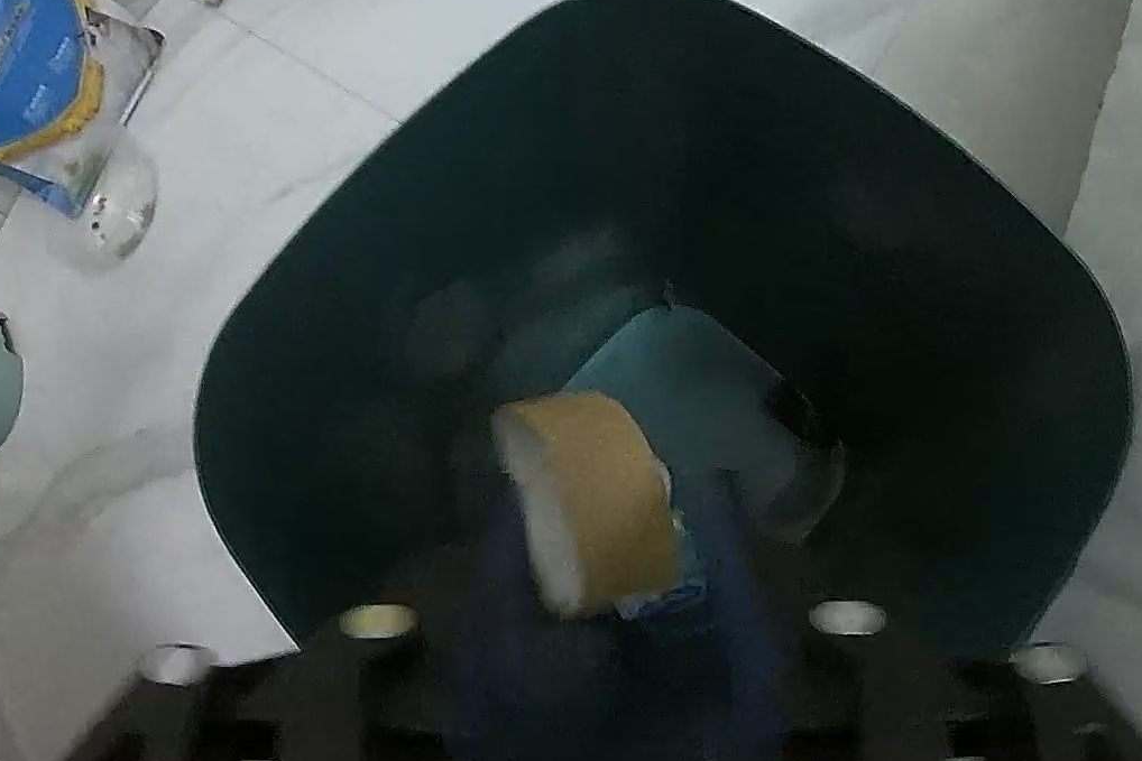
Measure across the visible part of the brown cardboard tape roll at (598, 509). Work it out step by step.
True size ≈ 3.8 cm
Edge pixels: (564, 394), (621, 601)
Apparent size = sqrt((621 - 564)^2 + (601 - 394)^2) = 215 px
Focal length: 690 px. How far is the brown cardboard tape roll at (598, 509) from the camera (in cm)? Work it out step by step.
Distance from the camera = focal length * true size / apparent size = 690 * 3.8 / 215 = 12.2 cm
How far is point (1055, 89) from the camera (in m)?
0.475
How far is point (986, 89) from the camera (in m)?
0.480
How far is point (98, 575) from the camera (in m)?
0.452
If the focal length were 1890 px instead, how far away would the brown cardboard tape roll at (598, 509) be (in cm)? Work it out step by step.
Distance from the camera = focal length * true size / apparent size = 1890 * 3.8 / 215 = 33.4 cm
